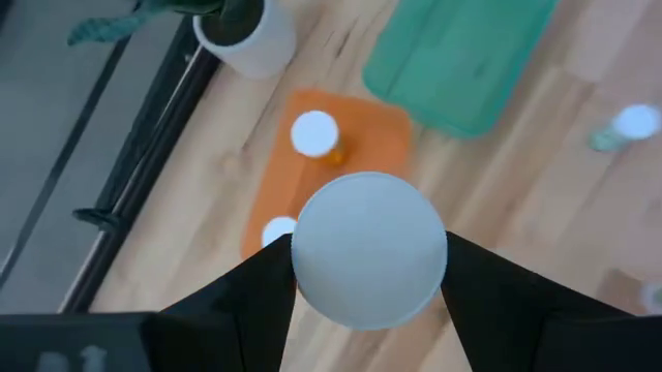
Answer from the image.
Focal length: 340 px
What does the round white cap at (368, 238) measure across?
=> 4.3 cm
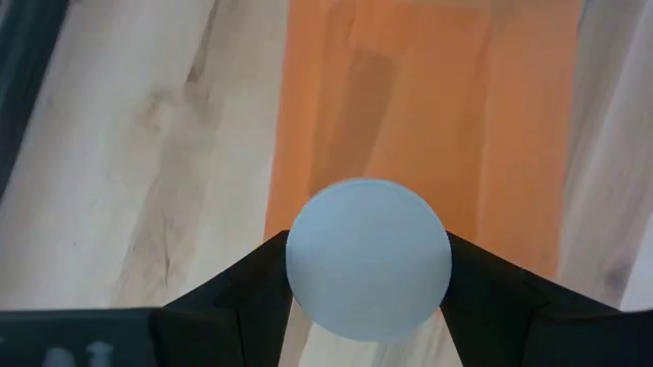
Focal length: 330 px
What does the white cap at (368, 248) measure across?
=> 4.3 cm
